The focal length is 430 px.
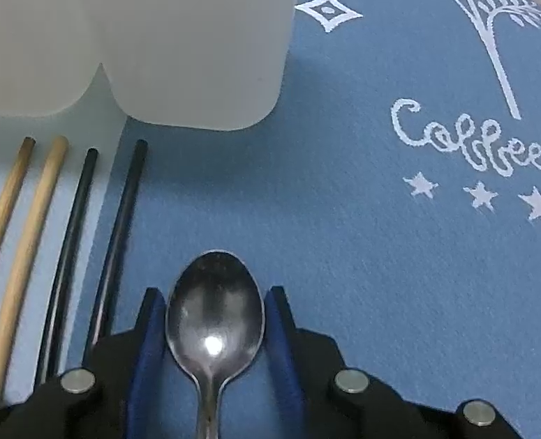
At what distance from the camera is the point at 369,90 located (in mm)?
171

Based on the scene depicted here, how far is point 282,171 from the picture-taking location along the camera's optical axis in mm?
150

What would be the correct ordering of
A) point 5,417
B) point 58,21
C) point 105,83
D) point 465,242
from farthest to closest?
1. point 105,83
2. point 465,242
3. point 58,21
4. point 5,417

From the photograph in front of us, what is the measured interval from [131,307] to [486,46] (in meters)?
0.209

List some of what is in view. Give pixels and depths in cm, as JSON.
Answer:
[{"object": "steel spoon", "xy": [213, 324], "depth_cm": 11.6}]

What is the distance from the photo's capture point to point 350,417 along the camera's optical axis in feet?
0.251

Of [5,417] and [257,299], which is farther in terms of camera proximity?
[257,299]

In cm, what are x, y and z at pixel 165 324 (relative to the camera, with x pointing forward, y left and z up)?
(11.7, 2.9, -3.0)

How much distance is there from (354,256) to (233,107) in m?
0.065

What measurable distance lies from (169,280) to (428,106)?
12.6 cm

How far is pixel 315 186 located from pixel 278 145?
21 mm

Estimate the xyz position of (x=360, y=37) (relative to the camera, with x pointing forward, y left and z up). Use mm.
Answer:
(186, -44, 84)

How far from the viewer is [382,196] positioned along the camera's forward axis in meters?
0.148

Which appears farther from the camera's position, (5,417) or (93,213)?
(93,213)

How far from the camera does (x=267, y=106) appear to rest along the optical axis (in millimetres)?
153

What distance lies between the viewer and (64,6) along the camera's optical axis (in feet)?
0.366

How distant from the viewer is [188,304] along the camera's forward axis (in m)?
0.118

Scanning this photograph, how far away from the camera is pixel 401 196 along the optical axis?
0.149 m
